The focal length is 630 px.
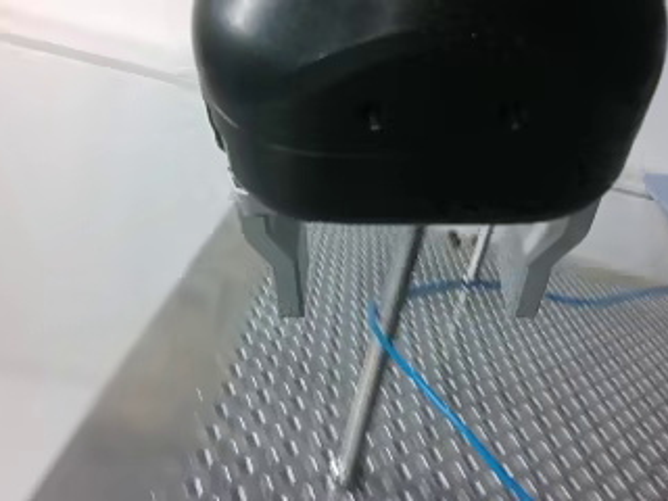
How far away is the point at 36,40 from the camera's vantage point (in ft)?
3.841

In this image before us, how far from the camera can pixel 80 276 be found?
1.326 metres

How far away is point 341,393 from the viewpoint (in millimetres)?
383

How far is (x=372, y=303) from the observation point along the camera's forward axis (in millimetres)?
520

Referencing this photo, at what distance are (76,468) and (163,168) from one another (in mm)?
1009

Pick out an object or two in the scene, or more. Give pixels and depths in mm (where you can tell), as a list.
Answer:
- cable (433, 399)
- upright post (376, 376): 299 mm

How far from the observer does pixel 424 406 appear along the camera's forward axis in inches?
15.46

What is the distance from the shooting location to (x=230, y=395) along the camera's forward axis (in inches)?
14.04

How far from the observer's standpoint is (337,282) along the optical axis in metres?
0.543

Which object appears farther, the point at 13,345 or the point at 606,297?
the point at 13,345

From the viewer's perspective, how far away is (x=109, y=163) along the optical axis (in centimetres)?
123.5

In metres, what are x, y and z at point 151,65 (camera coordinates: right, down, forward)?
(-0.331, -0.335, 1.182)

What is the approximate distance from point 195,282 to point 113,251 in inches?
35.09

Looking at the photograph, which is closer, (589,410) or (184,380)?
(184,380)

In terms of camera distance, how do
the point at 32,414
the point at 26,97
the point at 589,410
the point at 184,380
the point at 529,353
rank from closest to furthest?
the point at 184,380 < the point at 589,410 < the point at 529,353 < the point at 26,97 < the point at 32,414

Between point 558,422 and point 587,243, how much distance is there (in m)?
0.930

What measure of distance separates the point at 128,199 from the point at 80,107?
0.610 feet

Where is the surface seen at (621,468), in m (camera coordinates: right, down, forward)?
(0.174, 0.132, 0.376)
